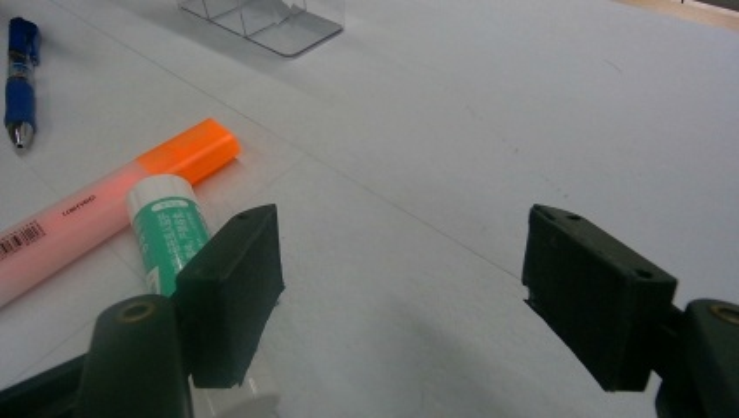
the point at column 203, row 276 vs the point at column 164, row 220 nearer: point at column 203, row 276
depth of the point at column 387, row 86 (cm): 23.2
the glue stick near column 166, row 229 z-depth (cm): 13.2
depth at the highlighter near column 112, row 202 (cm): 15.1
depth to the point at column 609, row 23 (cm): 29.2
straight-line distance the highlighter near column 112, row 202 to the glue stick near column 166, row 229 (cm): 3.9
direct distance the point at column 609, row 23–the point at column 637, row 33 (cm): 2.2
